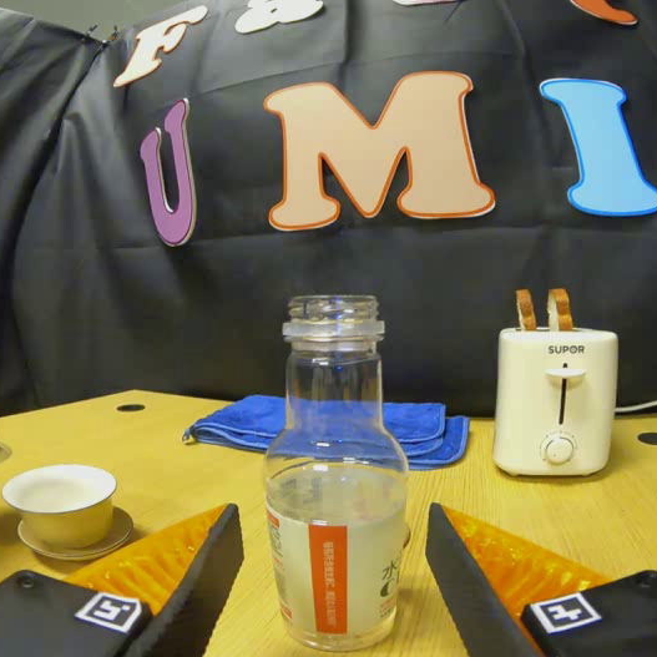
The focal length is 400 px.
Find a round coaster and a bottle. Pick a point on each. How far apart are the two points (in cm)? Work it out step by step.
Round coaster: at (119, 532), depth ≈ 21.6 cm
Bottle: at (334, 458), depth ≈ 13.0 cm
Gap across the image ≈ 18.9 cm
Depth gap = 21.6 − 13.0 = 8.6 cm
Straight-line distance = √(gap across the image² + depth gap²) = √(18.9² + 8.6²) = 20.8 cm
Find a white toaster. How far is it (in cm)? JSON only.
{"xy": [556, 362], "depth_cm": 31.8}
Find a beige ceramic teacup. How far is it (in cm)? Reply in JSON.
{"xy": [62, 493], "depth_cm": 20.8}
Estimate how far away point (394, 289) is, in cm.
57.9
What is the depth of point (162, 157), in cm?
67.5
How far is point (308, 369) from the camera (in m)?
0.137
